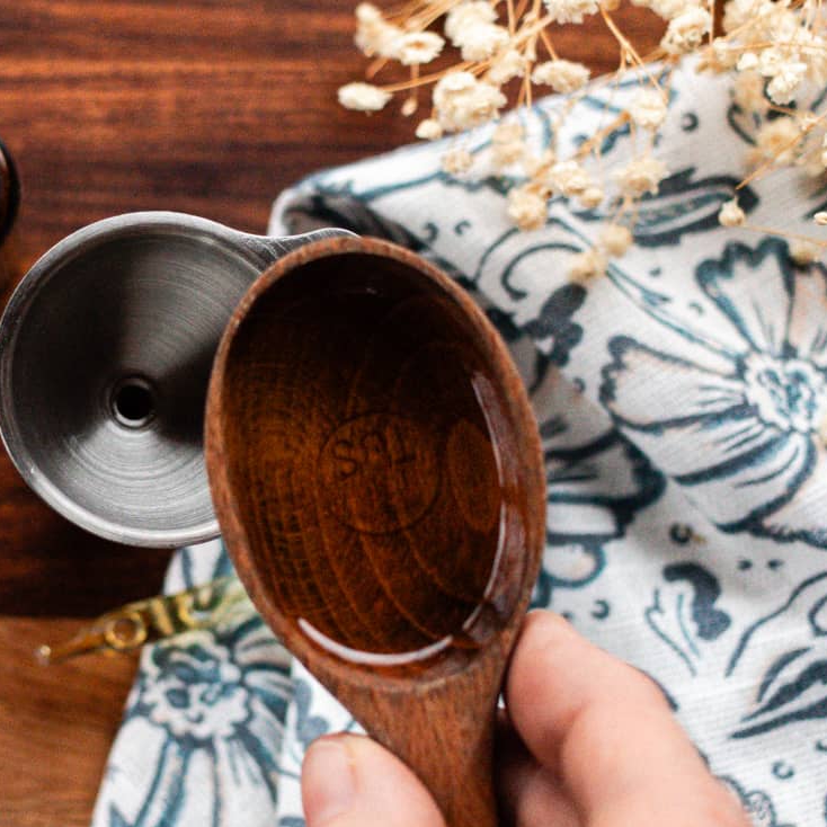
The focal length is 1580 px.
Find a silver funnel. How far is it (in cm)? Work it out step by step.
Location: (124, 370)
Endpoints: (80, 526), (167, 212)
Size in pixels = sqrt((167 - 80)^2 + (526 - 212)^2) = 326 px
True size: about 5.0 cm
Distance from the camera = focal length * true size / size in pixels = 1580 * 5.0 / 326 = 24.2 cm
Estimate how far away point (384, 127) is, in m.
0.286
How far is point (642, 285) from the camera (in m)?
0.265
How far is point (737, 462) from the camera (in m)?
0.259
